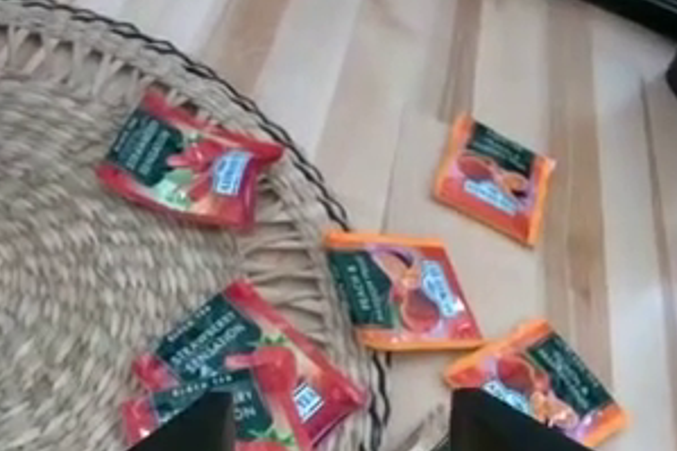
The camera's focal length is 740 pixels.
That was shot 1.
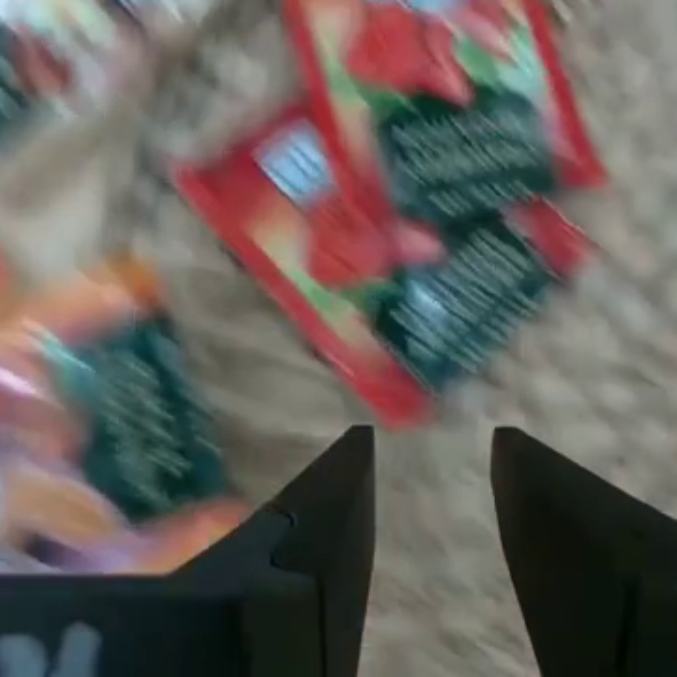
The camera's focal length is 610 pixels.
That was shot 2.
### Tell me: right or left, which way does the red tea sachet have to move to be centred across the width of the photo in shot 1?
right

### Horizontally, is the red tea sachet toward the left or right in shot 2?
right

